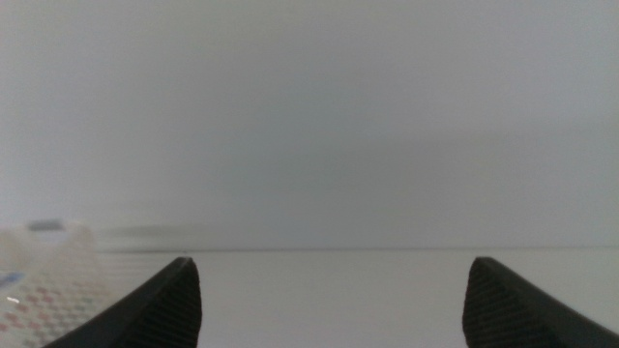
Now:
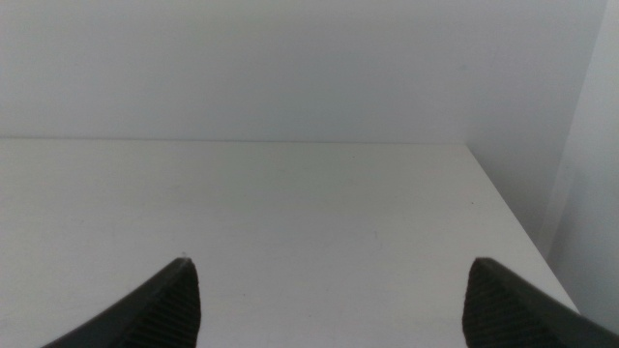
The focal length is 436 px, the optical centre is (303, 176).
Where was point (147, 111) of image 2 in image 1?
[352, 226]
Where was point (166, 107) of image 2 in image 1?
[371, 222]
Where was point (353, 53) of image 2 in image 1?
[595, 156]
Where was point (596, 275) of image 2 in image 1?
out of view
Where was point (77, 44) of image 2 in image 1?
[286, 174]
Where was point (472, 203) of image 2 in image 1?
out of view
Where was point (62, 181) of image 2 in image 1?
[288, 315]
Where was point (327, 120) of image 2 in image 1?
[560, 227]
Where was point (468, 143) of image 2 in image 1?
out of view
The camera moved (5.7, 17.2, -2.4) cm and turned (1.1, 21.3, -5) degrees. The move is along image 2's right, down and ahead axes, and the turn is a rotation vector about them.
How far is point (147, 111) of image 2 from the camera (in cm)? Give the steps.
In image 1: (352, 226)
Lens distortion: small
With the camera's turn undone = (352, 226) rotated by (-1.1, -21.3, 5) degrees = (182, 233)
Disparity in y = 233 - 111 = 122 px
Pixels from centre = 233 - 176 = 57 px
Depth = (focal length × move down - pixels from centre × move ahead) / disparity = (436 × 17.2 - 57 × (-2.4)) / 122 = (7499.2 - (-136.8)) / 122 = 7636 / 122 = 62.6 cm
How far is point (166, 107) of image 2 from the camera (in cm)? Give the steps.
In image 1: (371, 222)
Lens distortion: small
With the camera's turn undone = (371, 222) rotated by (-1.1, -21.3, 5) degrees = (202, 230)
Disparity in y = 230 - 107 = 123 px
Pixels from centre = 230 - 176 = 54 px
Depth = (focal length × move down - pixels from centre × move ahead) / disparity = (436 × 17.2 - 54 × (-2.4)) / 123 = (7499.2 - (-129.6)) / 123 = 7628.8 / 123 = 62.0 cm
